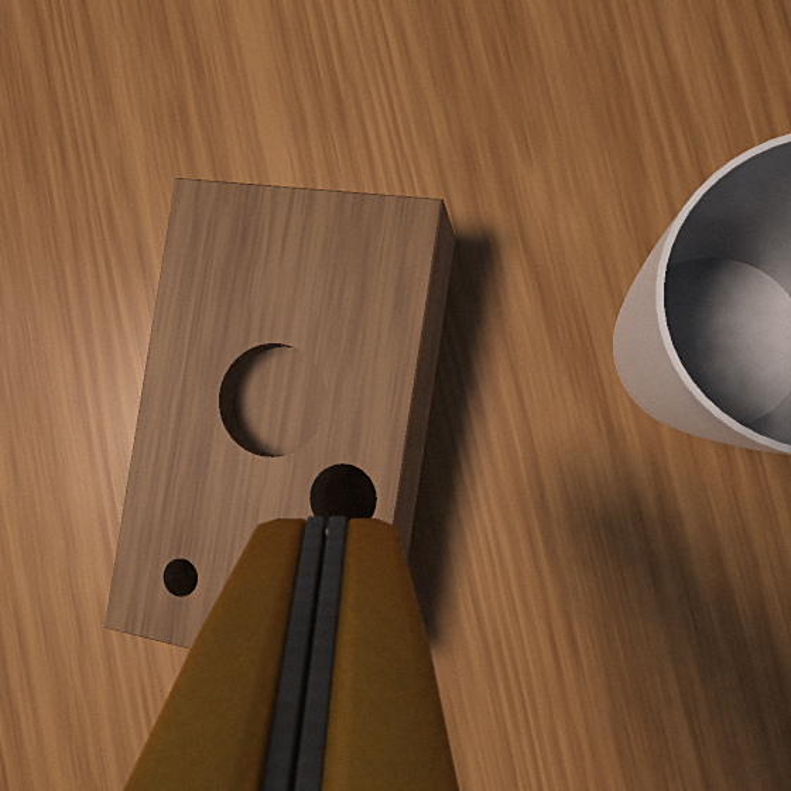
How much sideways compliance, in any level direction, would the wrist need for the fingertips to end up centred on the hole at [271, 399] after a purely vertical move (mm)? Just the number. 43
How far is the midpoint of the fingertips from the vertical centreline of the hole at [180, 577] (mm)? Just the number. 67
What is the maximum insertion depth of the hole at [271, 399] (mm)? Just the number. 8
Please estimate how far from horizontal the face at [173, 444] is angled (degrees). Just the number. 0
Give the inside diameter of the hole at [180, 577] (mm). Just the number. 10
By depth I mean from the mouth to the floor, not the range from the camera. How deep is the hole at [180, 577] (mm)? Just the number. 11
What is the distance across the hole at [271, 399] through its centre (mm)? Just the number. 30
